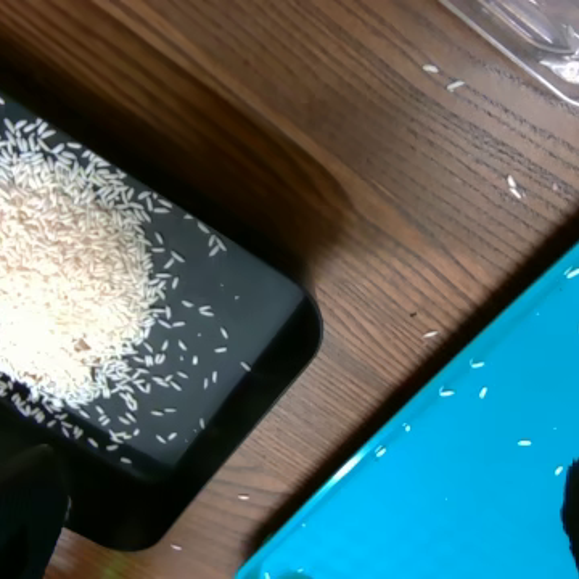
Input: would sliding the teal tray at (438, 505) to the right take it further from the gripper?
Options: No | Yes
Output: Yes
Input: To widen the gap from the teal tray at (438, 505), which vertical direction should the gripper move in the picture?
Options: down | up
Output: up
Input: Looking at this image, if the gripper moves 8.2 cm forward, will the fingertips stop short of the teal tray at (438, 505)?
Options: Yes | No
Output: Yes
